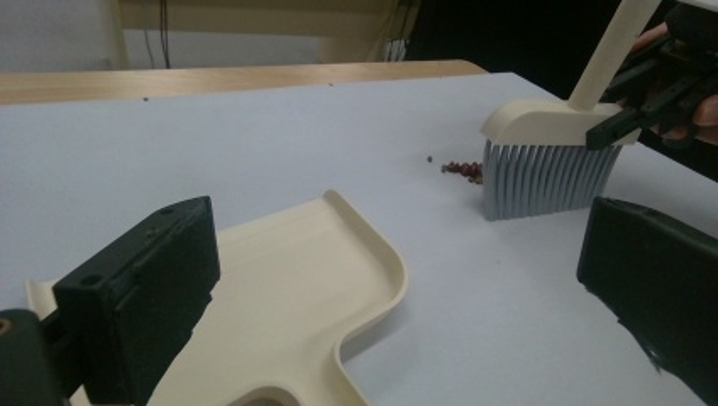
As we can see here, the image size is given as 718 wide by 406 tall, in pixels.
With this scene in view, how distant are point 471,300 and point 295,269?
4.51 inches

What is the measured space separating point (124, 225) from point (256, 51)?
152.1 centimetres

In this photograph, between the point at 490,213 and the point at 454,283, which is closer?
the point at 454,283

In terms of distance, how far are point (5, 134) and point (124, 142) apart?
7.1cm

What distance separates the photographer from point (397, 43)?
5.835ft

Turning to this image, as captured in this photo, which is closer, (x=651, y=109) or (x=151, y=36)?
(x=651, y=109)

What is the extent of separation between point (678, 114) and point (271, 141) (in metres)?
0.335

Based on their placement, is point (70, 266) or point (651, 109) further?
point (651, 109)

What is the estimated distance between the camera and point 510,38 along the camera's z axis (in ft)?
3.766

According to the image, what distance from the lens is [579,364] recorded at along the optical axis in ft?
0.717

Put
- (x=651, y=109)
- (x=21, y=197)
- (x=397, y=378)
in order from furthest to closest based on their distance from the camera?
1. (x=651, y=109)
2. (x=21, y=197)
3. (x=397, y=378)

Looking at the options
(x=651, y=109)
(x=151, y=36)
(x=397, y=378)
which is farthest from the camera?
(x=151, y=36)

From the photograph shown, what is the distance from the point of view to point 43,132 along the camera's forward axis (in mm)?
263

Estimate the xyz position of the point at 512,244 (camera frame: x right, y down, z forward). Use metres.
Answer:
(0.121, 0.033, 0.291)

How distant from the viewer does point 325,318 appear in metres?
0.202

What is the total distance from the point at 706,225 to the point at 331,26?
5.075 ft

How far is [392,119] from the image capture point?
0.412m

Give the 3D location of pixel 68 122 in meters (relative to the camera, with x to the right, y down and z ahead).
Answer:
(-0.222, -0.062, 0.278)

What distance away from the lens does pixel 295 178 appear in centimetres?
29.1

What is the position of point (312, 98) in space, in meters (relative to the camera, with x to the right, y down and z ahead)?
(-0.052, -0.115, 0.406)

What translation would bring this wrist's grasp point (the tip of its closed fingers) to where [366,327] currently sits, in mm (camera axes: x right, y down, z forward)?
(-6, 62, 77)

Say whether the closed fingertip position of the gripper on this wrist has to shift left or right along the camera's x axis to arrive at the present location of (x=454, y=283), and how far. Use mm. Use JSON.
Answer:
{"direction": "right", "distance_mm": 54}

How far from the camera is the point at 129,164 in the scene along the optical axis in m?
0.257

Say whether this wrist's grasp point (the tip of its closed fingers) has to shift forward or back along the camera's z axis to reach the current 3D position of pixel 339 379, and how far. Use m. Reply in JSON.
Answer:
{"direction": "forward", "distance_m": 0.061}

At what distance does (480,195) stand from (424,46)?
1361 mm

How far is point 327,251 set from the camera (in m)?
0.239

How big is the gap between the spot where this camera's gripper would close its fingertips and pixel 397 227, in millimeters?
165
